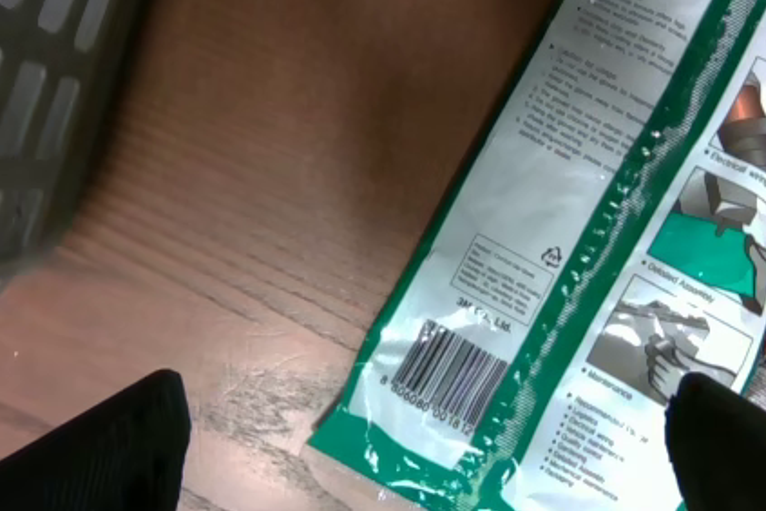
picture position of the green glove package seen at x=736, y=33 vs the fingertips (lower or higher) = higher
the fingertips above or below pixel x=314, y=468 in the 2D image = above
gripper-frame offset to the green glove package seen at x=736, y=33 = right: 12.0 cm / up: 3.2 cm / forward: 15.6 cm
